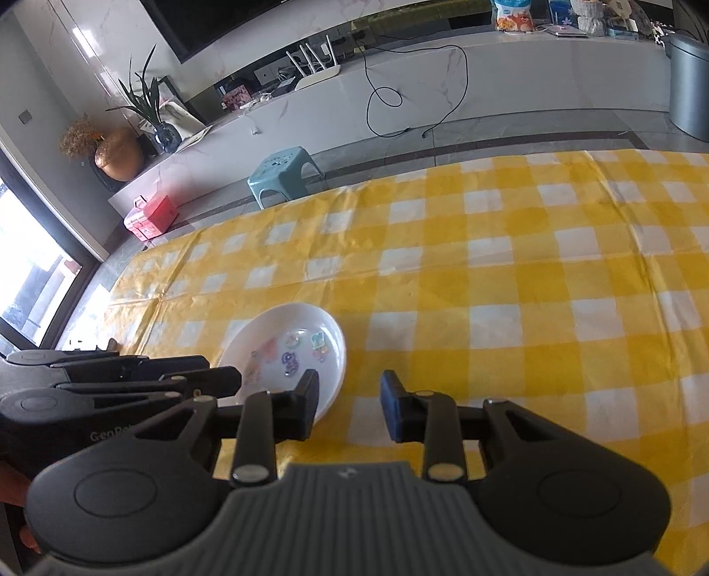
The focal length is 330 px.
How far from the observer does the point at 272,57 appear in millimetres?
1196

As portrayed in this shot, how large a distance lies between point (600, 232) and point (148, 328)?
42.0 cm

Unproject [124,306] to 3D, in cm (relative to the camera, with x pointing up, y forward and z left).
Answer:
(-1.0, 37.3, 30.2)

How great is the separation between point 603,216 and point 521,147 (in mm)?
903

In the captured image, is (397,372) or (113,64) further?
(113,64)

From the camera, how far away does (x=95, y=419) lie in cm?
9.0

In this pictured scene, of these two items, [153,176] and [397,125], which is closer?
[397,125]

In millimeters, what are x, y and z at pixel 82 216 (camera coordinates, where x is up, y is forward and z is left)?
(570, 1673, 1831)

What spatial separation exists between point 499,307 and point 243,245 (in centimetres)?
25.0

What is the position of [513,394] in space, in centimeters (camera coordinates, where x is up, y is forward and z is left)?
(-4.7, 14.7, -8.2)

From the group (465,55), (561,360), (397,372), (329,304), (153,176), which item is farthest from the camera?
(153,176)

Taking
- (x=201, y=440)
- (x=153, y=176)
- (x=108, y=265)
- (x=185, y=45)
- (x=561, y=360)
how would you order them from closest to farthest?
1. (x=201, y=440)
2. (x=561, y=360)
3. (x=185, y=45)
4. (x=153, y=176)
5. (x=108, y=265)

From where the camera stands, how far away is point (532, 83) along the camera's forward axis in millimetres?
884

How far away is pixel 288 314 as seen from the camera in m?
0.224

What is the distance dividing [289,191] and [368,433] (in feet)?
3.316

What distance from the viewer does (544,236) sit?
0.631 ft

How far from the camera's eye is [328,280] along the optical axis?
0.243 metres

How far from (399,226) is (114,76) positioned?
2.042 m

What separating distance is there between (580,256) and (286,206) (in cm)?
28.2

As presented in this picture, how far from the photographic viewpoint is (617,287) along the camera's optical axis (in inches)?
5.90

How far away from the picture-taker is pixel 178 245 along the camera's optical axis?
0.402 metres

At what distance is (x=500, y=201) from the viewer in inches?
8.91

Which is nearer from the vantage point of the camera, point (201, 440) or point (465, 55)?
point (201, 440)
